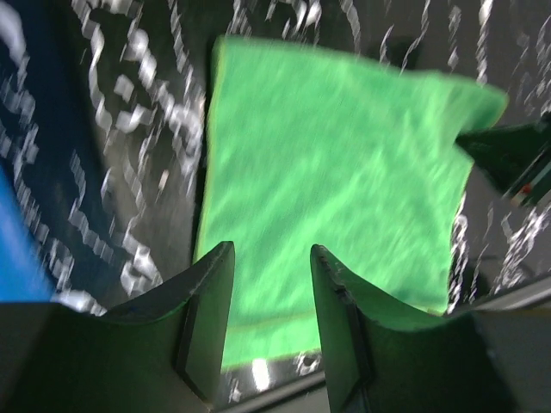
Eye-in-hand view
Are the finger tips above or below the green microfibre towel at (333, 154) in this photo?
below
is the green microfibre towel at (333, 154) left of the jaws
no
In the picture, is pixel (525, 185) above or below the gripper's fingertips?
above
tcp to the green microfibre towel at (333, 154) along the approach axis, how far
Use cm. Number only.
14.5
